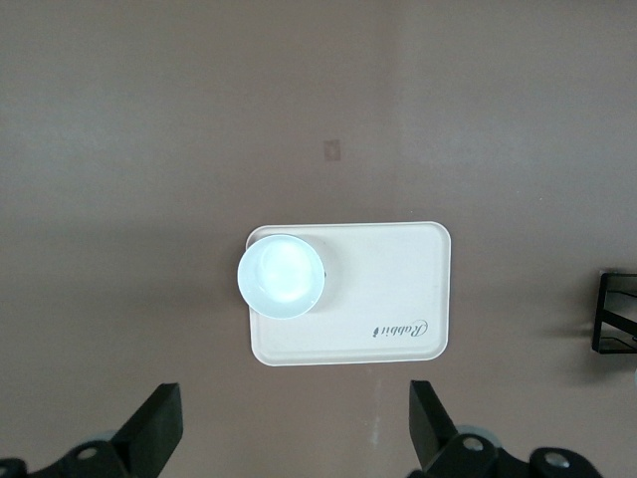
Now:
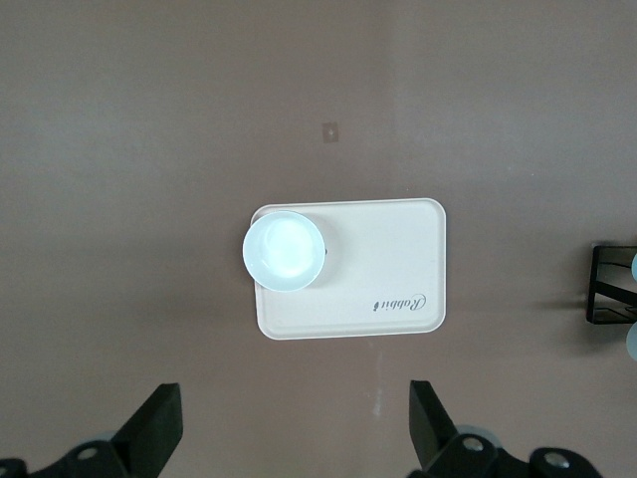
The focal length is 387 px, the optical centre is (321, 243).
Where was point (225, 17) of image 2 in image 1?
[223, 26]
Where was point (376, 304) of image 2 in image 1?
[376, 330]
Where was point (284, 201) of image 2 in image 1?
[281, 222]
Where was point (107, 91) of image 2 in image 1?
[96, 101]
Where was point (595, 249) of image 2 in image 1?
[603, 276]
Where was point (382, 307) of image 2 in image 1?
[382, 333]
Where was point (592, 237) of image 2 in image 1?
[600, 264]
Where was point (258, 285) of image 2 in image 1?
[253, 311]
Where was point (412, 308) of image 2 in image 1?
[413, 334]
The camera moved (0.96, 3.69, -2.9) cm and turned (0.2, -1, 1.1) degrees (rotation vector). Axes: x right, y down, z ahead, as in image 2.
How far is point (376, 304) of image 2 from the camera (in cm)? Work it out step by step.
Match in image 1: (376, 330)
Lens distortion: small
Corrected for the turn = (376, 330) rotated by (-0.2, 1, -1.1) degrees = (385, 331)
Parallax in y = 331 − 304 = 27 px
Pixels from centre = 331 − 243 = 88 px
Depth = (focal length × move down − pixels from centre × move ahead) / parallax = (387 × 3.69 − 88 × (-2.9)) / 27 = (1428.03 − (-255.2)) / 27 = 1683.23 / 27 = 62.3 cm
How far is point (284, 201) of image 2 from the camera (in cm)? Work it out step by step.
Match in image 1: (281, 222)
Lens distortion: small
Corrected for the turn = (281, 222) rotated by (-0.2, 1, -1.1) degrees = (287, 224)
Parallax in y = 224 − 201 = 23 px
Pixels from centre = 224 − 243 = -19 px
Depth = (focal length × move down − pixels from centre × move ahead) / parallax = (387 × 3.69 − (-19) × (-2.9)) / 23 = (1428.03 − 55.1) / 23 = 1372.93 / 23 = 59.7 cm
